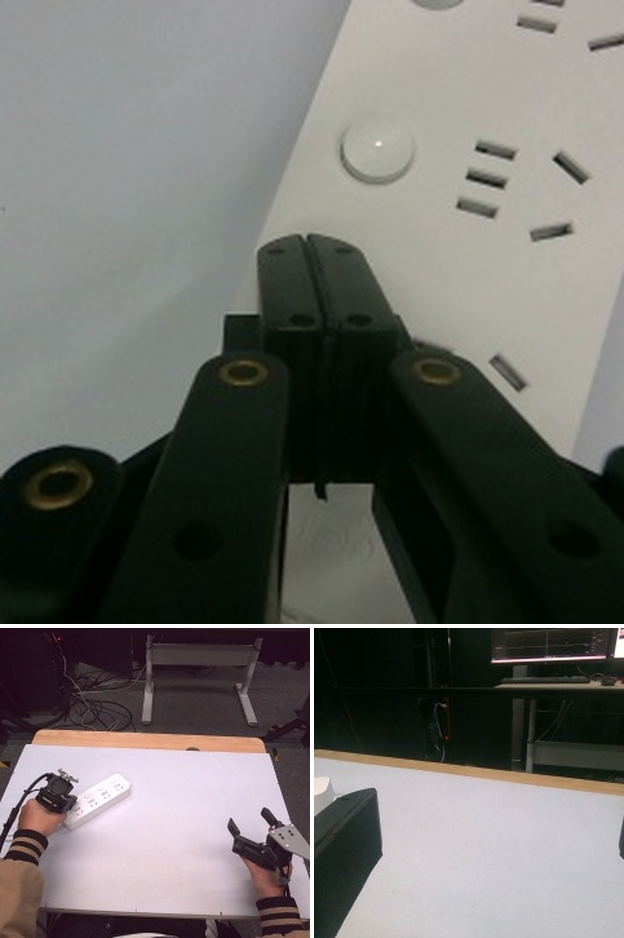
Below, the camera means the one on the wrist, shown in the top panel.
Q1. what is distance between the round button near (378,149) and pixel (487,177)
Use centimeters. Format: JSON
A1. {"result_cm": 2.3}

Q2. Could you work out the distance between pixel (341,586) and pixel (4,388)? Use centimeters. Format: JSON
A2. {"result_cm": 10.6}

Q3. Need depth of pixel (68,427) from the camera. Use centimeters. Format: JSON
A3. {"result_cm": 14.5}

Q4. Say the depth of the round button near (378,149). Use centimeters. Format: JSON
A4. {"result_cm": 12.1}

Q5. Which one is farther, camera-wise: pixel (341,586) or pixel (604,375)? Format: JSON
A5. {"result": "pixel (604,375)"}

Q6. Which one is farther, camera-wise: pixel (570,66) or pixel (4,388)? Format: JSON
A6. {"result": "pixel (4,388)"}

